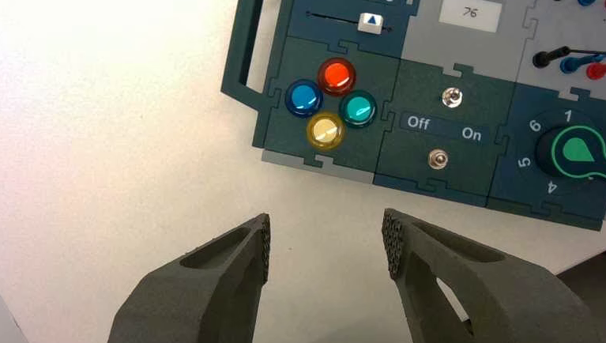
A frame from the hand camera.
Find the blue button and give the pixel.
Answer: [303, 99]
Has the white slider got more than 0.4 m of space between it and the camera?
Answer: no
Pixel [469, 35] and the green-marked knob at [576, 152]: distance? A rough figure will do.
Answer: The distance is about 0.13 m.
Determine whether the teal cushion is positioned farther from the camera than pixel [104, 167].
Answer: I can't see the teal cushion here.
